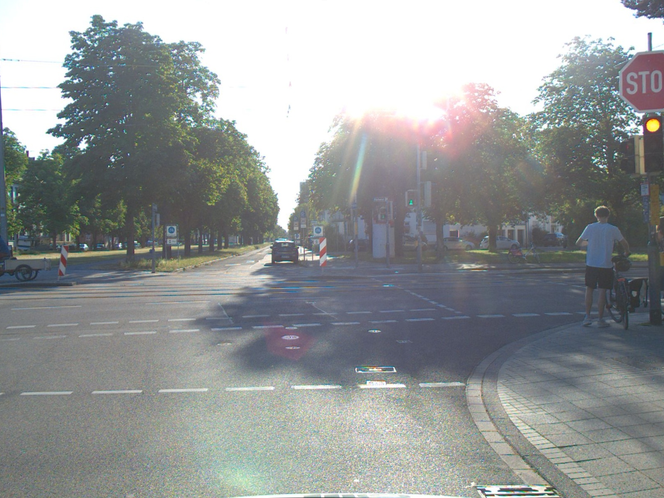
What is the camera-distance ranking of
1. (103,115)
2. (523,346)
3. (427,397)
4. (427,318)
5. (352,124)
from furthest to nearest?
(352,124) → (103,115) → (427,318) → (523,346) → (427,397)

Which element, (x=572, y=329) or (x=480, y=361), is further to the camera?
(x=572, y=329)

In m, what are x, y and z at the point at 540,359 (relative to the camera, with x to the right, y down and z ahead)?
(2.59, 1.31, 8.40)

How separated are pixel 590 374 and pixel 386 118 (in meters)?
30.8

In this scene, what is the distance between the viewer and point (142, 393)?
681cm

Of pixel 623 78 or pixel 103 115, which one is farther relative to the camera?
pixel 103 115

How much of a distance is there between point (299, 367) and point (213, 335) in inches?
116

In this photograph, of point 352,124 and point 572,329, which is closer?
point 572,329

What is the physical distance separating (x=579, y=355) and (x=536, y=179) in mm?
26765

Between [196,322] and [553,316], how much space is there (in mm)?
6644

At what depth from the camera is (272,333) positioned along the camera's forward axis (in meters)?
11.0

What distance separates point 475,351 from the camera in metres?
9.23

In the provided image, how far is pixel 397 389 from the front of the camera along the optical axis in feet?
22.7

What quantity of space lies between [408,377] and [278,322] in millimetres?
4991

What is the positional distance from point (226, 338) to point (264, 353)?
1536 millimetres

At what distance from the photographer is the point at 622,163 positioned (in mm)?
34594

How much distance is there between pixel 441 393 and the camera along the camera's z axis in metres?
6.84

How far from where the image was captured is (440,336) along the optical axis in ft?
34.4

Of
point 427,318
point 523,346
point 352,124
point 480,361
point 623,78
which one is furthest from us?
point 352,124

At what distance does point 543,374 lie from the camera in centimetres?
739

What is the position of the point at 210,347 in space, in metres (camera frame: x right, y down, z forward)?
(-1.75, 1.36, 9.61)

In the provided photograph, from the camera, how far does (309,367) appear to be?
26.8ft

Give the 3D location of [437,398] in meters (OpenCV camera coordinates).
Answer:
(1.04, 1.40, 6.61)
